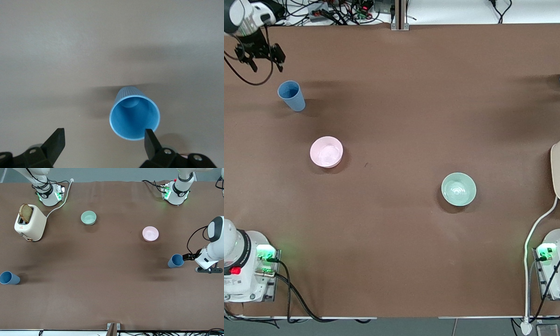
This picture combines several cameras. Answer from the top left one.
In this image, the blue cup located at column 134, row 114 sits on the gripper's right.
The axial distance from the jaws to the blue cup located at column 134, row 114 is 13 centimeters.
